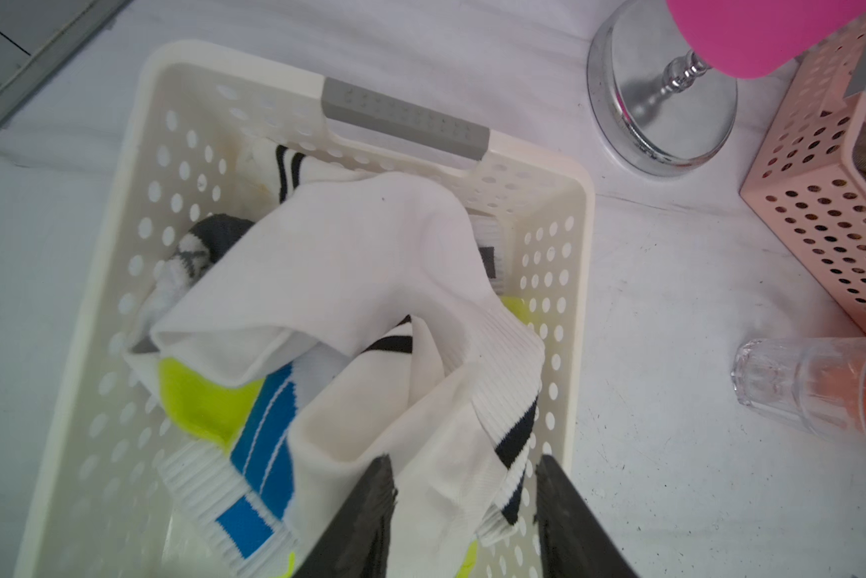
Query: Distance of the white basket located at (215, 95) from the gripper fingertips?
A: 0.171 metres
B: 0.366 metres
Result: A
Query: Lining up with the pink basket located at (806, 190) — what's the left/right and up/down move for the gripper?
A: 0.292 metres right, 0.025 metres up
B: 0.292 metres right, 0.025 metres down
C: 0.292 metres left, 0.025 metres down
D: 0.292 metres left, 0.025 metres up
Result: A
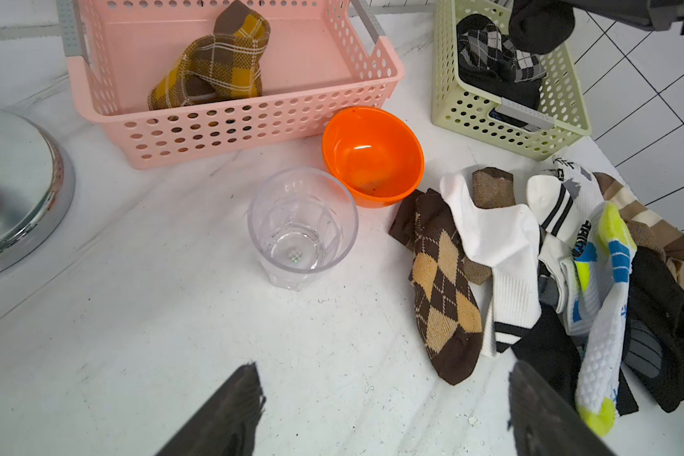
Query: Distance of the brown argyle sock located at (445, 304) from the gripper fingertips?
A: 0.056 metres
B: 0.255 metres
C: 0.093 metres
D: 0.154 metres
Result: B
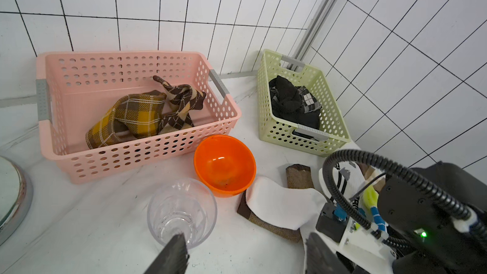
Query: Distance of the pink basket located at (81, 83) from the gripper fingertips?
A: 0.189 metres
B: 0.693 metres
C: 0.449 metres
D: 0.291 metres
Result: C
